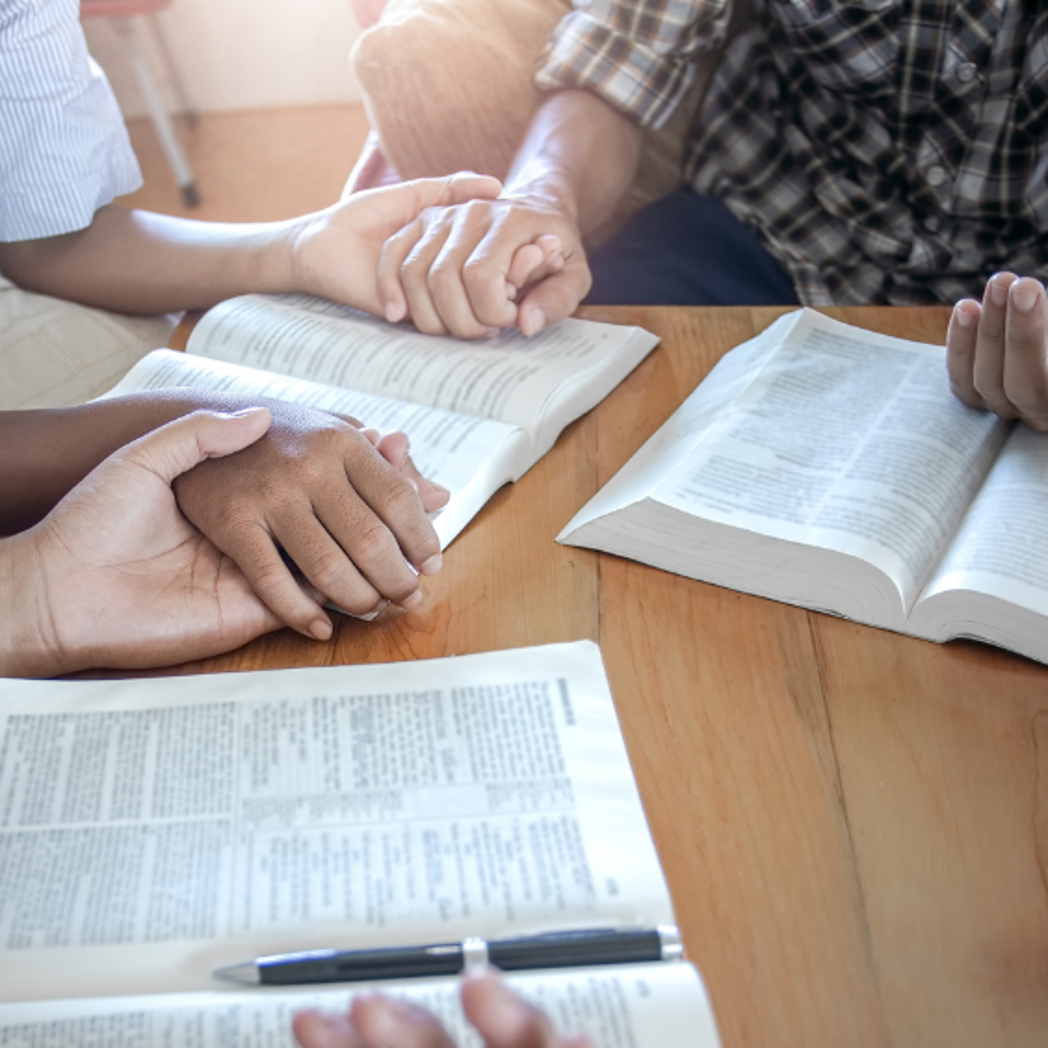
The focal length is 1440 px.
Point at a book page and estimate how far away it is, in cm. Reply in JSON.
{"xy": [277, 822], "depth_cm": 45.2}
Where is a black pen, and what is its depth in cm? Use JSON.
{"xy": [461, 956], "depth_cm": 41.0}
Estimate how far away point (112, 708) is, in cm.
49.6
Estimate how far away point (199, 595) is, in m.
0.537
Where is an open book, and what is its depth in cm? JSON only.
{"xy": [998, 517], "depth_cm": 54.2}
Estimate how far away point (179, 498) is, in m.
0.562
